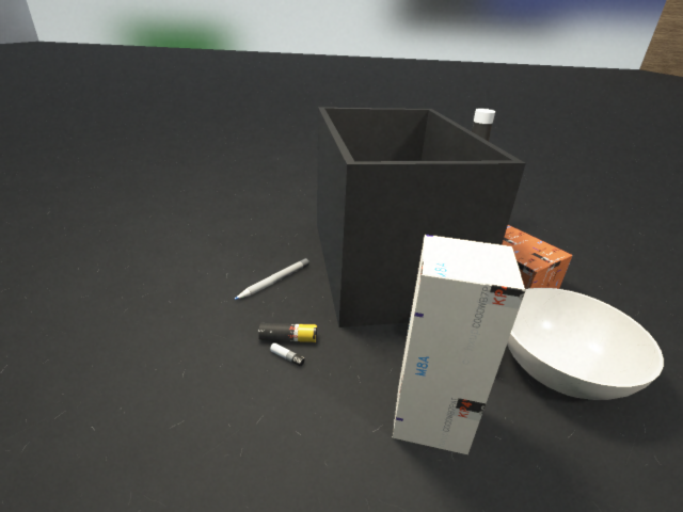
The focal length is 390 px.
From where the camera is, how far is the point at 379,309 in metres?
0.510

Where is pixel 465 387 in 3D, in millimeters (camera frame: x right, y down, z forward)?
(104, 110, 327)

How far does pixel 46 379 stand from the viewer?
1.391 feet

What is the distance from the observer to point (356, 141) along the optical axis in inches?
26.95

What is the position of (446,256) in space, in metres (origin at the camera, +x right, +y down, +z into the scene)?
(0.082, 0.000, 0.305)

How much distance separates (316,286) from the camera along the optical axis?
592mm

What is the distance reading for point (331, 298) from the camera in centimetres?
56.9

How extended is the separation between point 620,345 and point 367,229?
0.331m

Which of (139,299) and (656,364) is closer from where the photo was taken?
(656,364)

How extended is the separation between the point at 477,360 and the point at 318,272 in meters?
0.351

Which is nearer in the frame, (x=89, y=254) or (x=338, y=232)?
(x=338, y=232)

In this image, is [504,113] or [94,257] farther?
[504,113]

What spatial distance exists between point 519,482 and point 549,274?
30.5cm

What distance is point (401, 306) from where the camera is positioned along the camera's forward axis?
20.19 inches

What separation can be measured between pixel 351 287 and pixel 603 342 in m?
0.316

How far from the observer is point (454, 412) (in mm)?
345

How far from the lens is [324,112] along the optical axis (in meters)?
0.619
